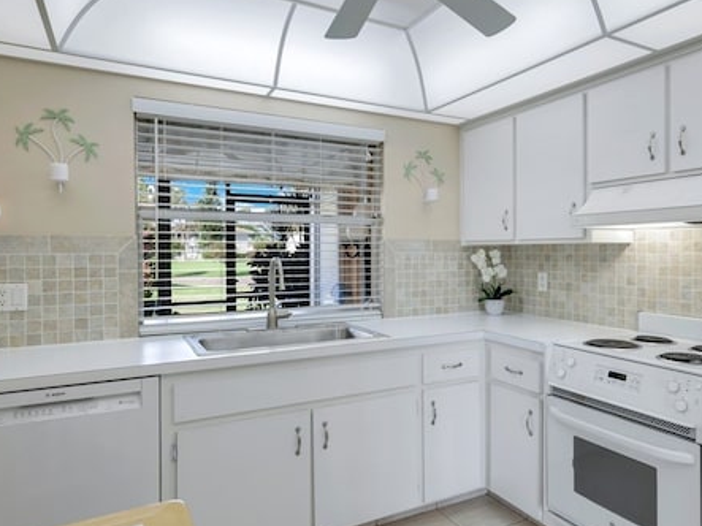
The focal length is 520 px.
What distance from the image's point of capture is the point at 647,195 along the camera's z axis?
2.08 m

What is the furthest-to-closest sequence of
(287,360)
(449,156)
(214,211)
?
(449,156) > (214,211) > (287,360)

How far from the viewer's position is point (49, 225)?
246 centimetres

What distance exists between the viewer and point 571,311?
2.92 metres

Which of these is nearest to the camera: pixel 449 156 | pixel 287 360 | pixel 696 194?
pixel 696 194

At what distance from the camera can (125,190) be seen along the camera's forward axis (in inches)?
102

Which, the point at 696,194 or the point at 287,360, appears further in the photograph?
the point at 287,360

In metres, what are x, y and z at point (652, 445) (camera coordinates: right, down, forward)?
(1.11, 0.68, 1.81)

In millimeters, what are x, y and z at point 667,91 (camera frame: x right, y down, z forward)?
(1324, -719, 2051)

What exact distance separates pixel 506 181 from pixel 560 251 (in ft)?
1.74

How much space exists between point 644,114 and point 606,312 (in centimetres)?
108

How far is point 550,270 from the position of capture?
3.07 m

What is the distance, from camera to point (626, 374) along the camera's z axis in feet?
6.28

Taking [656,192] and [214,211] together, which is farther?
[214,211]

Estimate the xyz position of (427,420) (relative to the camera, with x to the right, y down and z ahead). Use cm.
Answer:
(39, 79, 258)

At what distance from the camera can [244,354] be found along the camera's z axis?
7.18ft

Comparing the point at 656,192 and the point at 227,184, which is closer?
the point at 656,192

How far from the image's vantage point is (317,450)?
2.34 meters

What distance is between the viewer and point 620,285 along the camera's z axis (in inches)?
103

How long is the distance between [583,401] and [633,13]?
5.04 feet

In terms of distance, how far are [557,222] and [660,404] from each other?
3.63 ft

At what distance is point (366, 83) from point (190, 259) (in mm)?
1286

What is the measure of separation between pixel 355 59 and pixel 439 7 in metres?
0.49
